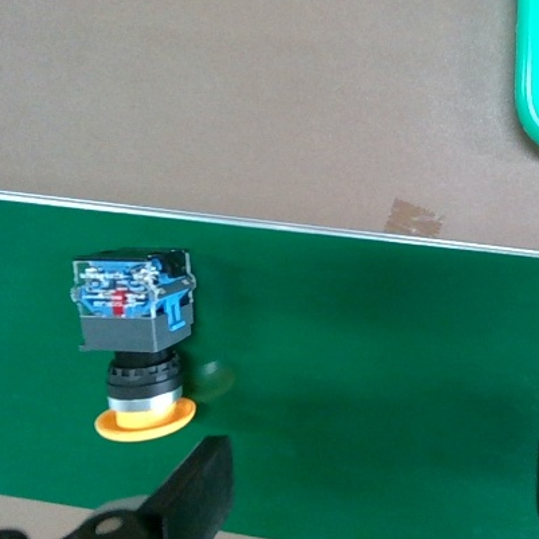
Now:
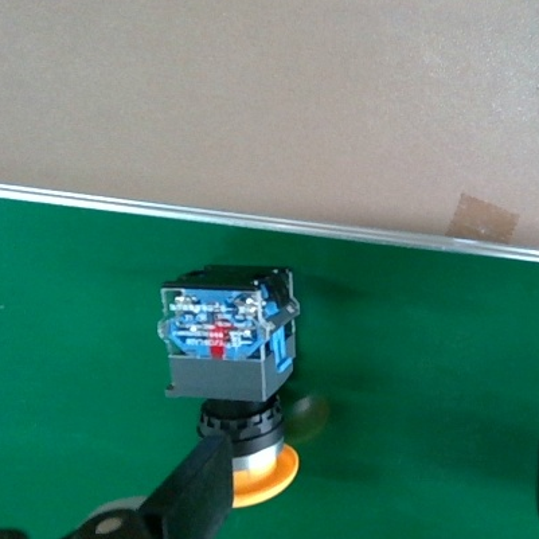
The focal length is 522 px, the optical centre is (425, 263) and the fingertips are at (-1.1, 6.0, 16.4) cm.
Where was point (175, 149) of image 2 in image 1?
[152, 163]
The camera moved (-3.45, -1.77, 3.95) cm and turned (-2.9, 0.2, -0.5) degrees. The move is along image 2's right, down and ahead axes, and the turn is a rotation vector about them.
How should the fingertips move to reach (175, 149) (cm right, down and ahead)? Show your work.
In image 1: (152, 163)
Lens distortion: small
Without the rotation = (152, 163) rotated by (2.9, -0.2, 0.5) degrees = (148, 133)
Disparity in x = 148 - 175 = -27 px
Pixels from centre = 148 - 425 = -277 px
Depth = (focal length * move right - pixels from centre * move ahead) / disparity = (522 * (-3.45) - (-277) * 3.95) / (-27) = (-1800.9 - (-1094.15)) / (-27) = -706.75 / (-27) = 26.2 cm
Right of the camera = (x - centre x) * depth / focal length = (175 - 425) * 26.2 / 522 = -12.5 cm
Down from the camera = (y - centre y) * depth / focal length = (149 - 263) * 26.2 / 522 = -5.7 cm
From the fingertips = (right, down, depth) - fingertips = (-12.5, -5.7, 26.2) - (-1.1, 6.0, 16.4) = (-11.4, -11.7, 9.8) cm
Would the fingertips close on that exact spot? no
